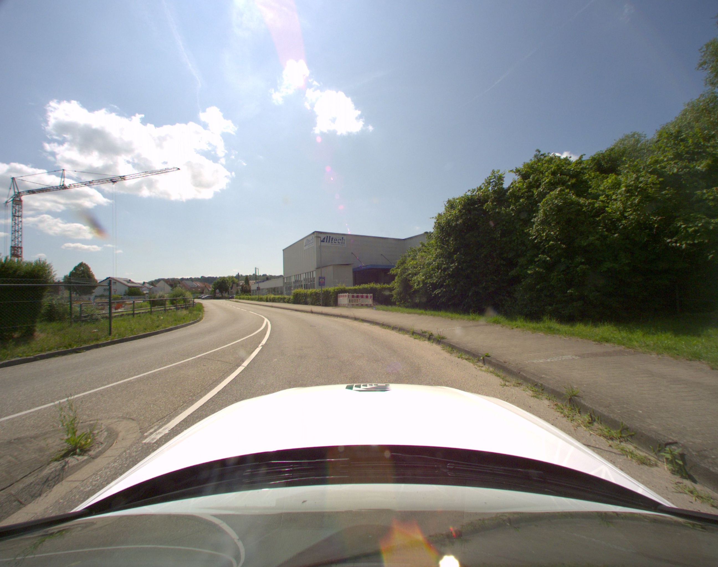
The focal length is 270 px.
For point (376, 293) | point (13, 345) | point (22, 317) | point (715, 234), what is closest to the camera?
point (715, 234)

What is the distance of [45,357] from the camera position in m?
7.21

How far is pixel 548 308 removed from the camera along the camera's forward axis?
901 centimetres

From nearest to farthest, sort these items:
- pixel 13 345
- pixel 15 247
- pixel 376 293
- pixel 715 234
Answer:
pixel 715 234 < pixel 13 345 < pixel 376 293 < pixel 15 247

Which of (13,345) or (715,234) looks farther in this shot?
(13,345)

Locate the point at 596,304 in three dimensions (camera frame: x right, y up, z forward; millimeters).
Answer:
(7716, -745, 8920)

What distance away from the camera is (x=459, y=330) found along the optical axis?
818cm

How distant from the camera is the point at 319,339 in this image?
8.12 meters

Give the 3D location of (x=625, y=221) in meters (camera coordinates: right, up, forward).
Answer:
(7.26, 1.66, 7.45)

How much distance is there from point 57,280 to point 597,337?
16.4 m

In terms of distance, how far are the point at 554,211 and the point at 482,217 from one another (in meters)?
3.18

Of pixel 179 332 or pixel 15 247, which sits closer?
pixel 179 332

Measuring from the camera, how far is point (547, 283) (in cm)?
931

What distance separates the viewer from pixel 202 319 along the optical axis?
17260mm

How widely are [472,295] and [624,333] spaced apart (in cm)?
601

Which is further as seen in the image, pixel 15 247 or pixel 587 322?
pixel 15 247

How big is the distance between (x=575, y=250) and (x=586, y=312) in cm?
207

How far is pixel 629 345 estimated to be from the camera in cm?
529

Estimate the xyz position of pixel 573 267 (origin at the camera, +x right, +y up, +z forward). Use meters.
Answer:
(6.95, 0.49, 8.90)

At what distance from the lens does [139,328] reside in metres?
11.2

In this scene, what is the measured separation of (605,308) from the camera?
374 inches

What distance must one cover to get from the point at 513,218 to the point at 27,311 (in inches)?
685

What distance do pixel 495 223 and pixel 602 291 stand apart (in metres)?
4.47
